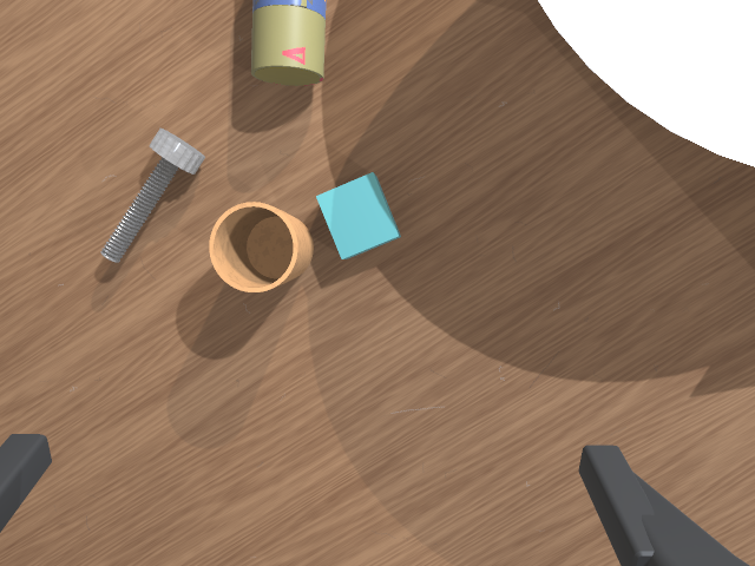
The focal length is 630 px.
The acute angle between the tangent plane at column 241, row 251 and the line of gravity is 4 degrees.
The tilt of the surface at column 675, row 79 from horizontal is 51 degrees.
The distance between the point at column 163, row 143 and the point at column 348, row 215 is 4 inches.
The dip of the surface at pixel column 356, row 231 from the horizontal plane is 0 degrees.
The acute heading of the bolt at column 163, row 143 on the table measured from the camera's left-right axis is 55 degrees.
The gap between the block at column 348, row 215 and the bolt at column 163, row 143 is 2 inches.
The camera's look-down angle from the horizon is 84 degrees.
